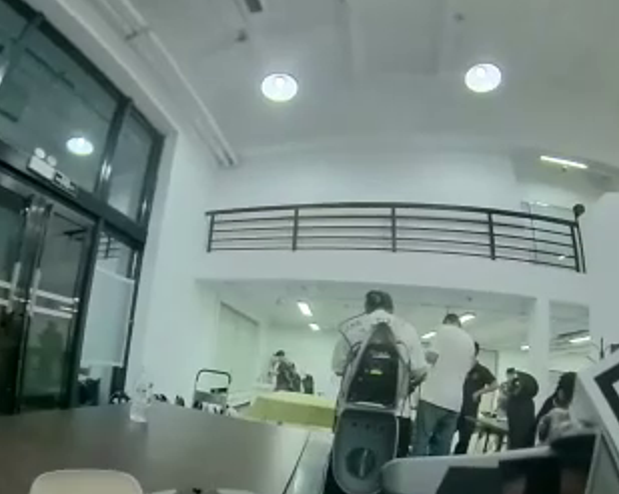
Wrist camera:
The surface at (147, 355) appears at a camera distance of eleven feet.
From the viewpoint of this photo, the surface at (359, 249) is fifteen feet away.
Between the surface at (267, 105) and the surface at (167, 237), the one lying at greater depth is the surface at (267, 105).
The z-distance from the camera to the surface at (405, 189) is seventeen feet.
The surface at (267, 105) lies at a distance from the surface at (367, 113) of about five feet.
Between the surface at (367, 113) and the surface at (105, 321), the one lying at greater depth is the surface at (367, 113).
